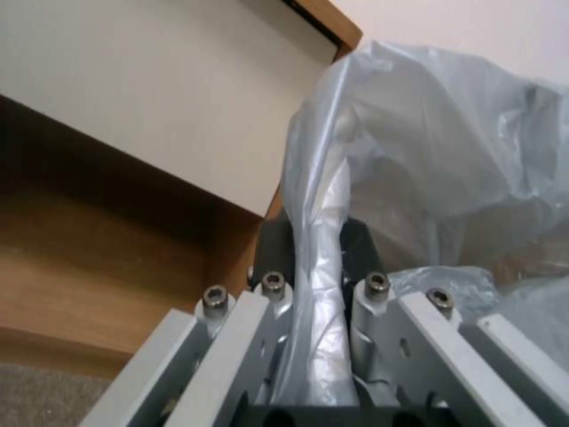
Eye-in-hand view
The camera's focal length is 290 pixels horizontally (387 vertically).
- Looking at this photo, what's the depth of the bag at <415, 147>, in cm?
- From where the picture was taken, the bag at <415, 147> is about 14.3 centimetres away.
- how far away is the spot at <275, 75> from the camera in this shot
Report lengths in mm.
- The camera sees the spot at <275, 75> at a depth of 243 millimetres.
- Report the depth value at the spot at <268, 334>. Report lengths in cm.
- From the lens, the spot at <268, 334> is about 8.6 centimetres away.
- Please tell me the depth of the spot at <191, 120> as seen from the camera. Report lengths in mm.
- Seen from the camera, the spot at <191, 120> lies at a depth of 247 millimetres.
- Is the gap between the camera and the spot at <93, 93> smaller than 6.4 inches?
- no
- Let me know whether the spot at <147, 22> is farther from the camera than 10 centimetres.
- yes
